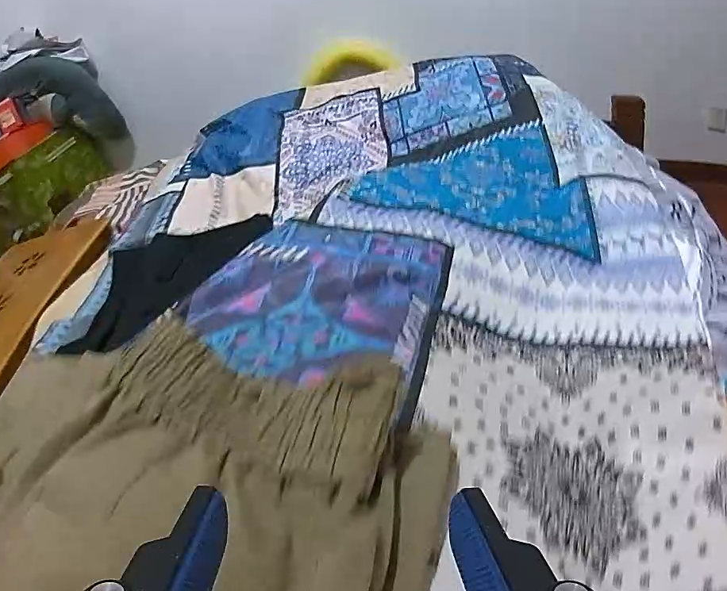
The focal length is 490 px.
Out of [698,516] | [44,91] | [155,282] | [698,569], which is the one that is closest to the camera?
[698,569]

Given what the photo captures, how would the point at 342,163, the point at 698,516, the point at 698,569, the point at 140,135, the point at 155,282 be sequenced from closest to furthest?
the point at 698,569 < the point at 698,516 < the point at 155,282 < the point at 342,163 < the point at 140,135

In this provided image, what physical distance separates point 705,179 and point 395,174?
5.296 ft

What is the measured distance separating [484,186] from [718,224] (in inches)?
52.26

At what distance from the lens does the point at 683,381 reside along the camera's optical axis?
0.924ft

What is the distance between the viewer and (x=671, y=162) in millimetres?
1487

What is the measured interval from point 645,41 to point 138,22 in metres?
1.651

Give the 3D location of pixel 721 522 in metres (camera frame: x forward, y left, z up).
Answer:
(0.201, -0.208, -0.116)

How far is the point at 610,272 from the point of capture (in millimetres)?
414

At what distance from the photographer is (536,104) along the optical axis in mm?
604

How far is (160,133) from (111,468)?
68.02 inches

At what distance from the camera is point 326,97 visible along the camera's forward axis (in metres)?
0.808

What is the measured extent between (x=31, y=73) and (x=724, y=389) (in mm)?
1909

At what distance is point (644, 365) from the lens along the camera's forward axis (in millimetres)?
320

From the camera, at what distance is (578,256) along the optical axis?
433 millimetres

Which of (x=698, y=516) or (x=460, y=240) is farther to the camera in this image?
(x=460, y=240)

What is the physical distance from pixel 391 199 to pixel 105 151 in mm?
1660

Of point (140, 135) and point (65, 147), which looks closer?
point (65, 147)

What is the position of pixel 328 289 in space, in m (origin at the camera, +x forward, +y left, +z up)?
(0.387, 0.028, 0.005)

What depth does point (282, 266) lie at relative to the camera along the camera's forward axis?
0.399 m

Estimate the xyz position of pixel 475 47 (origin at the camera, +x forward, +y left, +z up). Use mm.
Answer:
(1376, -353, 791)

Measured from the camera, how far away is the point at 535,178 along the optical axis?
0.546 metres

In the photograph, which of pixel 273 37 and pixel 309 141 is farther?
pixel 273 37
